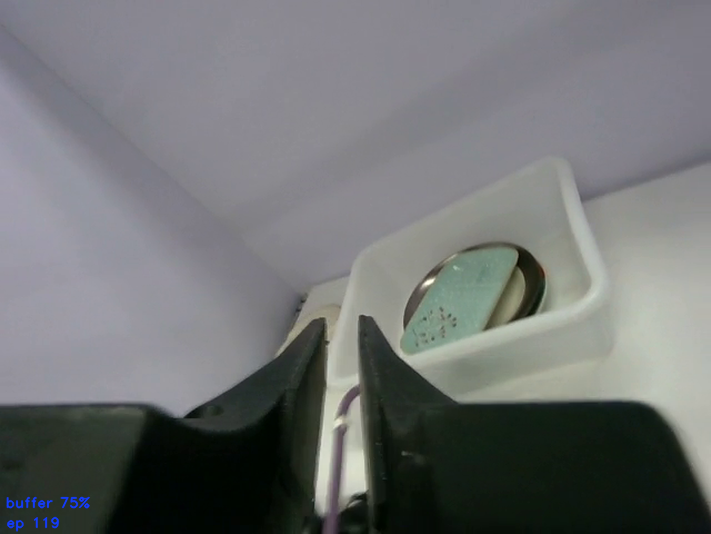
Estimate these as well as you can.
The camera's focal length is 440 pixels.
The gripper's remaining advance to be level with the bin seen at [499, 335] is 16.9 centimetres.
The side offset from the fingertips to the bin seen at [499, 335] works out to 15.9 centimetres right.
